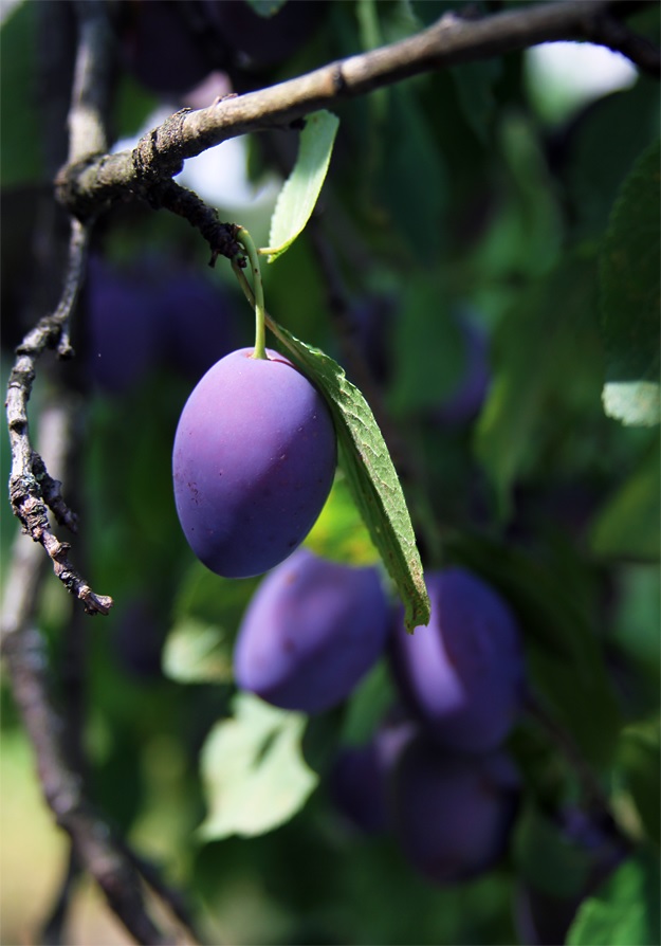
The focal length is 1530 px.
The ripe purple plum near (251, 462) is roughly 3.1 centimeters across.
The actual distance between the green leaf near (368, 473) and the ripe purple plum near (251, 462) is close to 2.3 centimeters.
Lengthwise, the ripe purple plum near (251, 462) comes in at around 4.4 centimeters.
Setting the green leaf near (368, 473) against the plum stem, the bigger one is the green leaf.
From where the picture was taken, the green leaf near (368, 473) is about 29.0 centimeters away.
